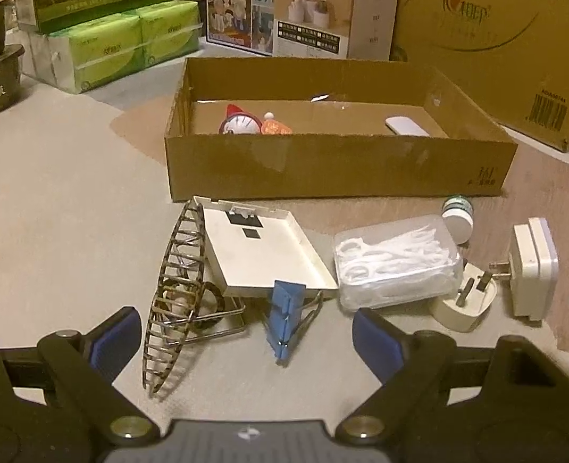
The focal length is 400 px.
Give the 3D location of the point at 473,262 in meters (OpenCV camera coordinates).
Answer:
(0.159, 0.027, 0.306)

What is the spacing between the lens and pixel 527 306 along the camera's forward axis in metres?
0.25

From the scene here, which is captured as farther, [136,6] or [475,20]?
[136,6]

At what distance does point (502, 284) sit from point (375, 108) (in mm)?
303

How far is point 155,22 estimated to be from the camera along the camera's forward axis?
54.3cm

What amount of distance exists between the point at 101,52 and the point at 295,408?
20.82 inches

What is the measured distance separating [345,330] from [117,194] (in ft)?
0.75

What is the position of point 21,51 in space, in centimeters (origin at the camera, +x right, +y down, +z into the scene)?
(-39.2, -27.1, 45.4)

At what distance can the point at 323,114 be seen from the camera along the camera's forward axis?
47.4cm

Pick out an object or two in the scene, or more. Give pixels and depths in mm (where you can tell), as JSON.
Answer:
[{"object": "wire rack", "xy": [174, 300]}, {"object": "white remote", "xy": [405, 127]}, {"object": "cardboard tray", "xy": [333, 170], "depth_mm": 328}]

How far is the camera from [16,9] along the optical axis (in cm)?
46.7

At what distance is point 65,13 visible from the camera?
462 millimetres

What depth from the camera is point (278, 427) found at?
6.2cm

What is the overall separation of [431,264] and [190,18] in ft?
1.90

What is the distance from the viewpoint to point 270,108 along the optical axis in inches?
18.69

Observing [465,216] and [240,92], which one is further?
[240,92]

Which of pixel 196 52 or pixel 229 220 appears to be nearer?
pixel 229 220

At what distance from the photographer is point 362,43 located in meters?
0.48
